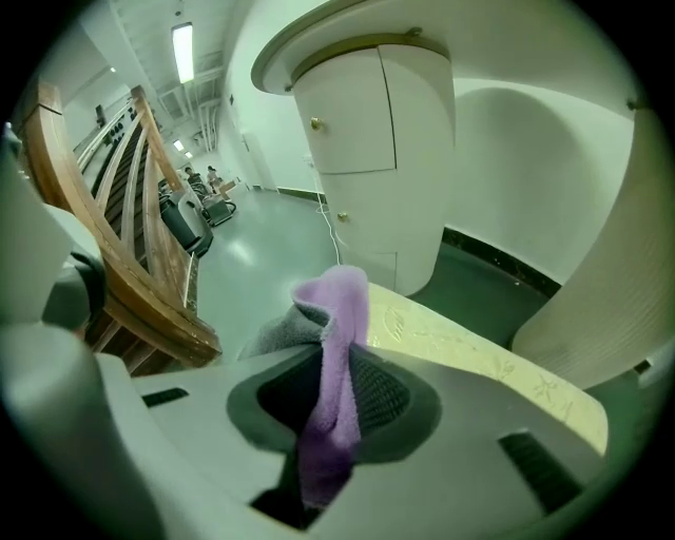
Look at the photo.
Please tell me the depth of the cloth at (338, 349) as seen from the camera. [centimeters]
9.7 centimeters
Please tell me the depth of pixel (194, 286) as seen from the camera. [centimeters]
97.4 centimeters
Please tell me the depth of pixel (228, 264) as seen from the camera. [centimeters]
114.6 centimeters
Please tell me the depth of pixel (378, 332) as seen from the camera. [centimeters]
11.9 centimeters
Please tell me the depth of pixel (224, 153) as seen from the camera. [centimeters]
351.4 centimeters
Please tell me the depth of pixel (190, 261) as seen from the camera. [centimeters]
113.5 centimeters
